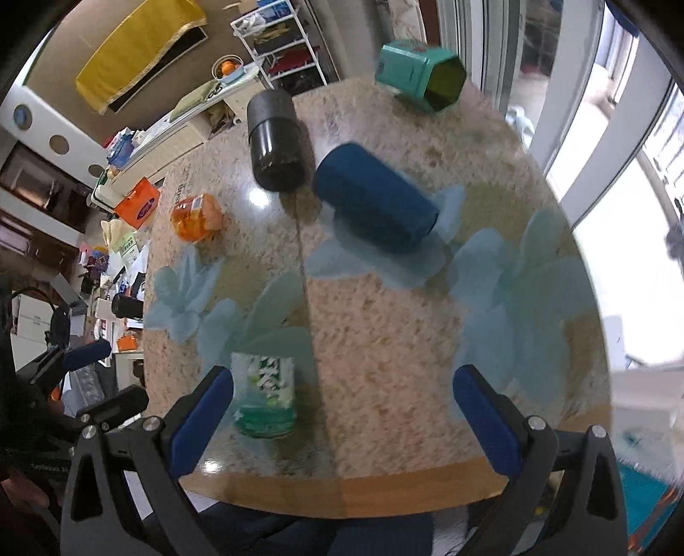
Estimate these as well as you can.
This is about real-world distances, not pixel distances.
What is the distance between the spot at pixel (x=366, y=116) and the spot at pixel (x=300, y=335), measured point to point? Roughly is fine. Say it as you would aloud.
Thirty-two centimetres

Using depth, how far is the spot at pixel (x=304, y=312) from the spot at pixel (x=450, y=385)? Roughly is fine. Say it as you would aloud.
Seventeen centimetres

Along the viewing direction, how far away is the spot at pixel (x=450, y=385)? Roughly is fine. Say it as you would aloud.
Twenty-two centimetres

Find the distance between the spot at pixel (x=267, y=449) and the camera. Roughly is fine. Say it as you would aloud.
Twenty-five centimetres

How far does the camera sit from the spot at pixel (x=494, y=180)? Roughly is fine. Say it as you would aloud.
Twenty-six centimetres

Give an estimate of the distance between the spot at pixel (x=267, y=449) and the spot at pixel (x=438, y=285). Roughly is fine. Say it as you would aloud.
Twenty-six centimetres

